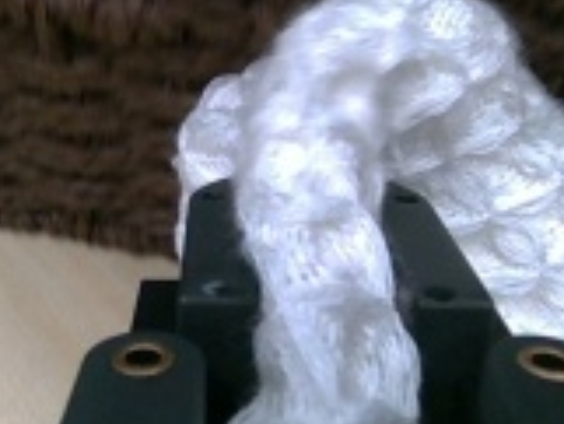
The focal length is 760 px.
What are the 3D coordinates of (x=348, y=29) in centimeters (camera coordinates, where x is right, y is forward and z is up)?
(0.7, 8.6, 2.1)

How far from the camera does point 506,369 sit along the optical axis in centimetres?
7.1

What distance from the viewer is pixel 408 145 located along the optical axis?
9.6 centimetres

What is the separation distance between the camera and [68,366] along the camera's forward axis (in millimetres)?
155

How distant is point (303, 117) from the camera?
89 millimetres

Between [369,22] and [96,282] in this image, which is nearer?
[369,22]

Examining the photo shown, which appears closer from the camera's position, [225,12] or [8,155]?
[225,12]

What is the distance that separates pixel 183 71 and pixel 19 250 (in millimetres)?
90

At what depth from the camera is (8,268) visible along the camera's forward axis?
16.5 centimetres

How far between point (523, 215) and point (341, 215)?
3.0 cm

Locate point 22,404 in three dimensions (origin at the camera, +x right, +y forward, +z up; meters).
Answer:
(-0.052, 0.150, -0.038)

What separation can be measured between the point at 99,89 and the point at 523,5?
0.228 ft

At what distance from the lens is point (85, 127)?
5.23 inches

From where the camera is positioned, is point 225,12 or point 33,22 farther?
point 33,22

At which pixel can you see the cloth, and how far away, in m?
(467, 131), 0.094 m

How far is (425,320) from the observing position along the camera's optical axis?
80 millimetres

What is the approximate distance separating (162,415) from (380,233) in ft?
0.11

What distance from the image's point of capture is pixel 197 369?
0.07 metres
